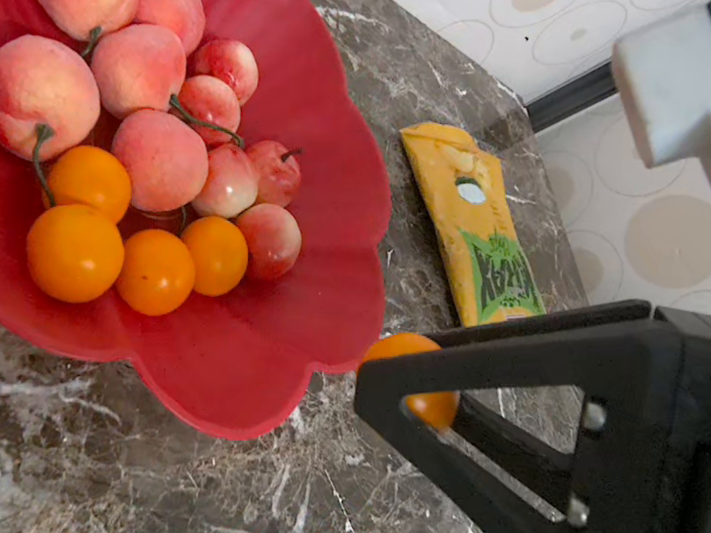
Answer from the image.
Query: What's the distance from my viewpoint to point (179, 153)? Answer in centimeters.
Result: 23.4 cm.
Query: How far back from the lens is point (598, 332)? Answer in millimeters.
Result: 146 mm.
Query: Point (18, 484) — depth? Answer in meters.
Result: 0.189 m.
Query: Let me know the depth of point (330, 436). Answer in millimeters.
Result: 320 mm.
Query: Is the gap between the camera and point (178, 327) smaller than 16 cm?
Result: Nope.
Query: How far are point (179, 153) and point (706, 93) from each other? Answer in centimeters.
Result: 17.5 cm.
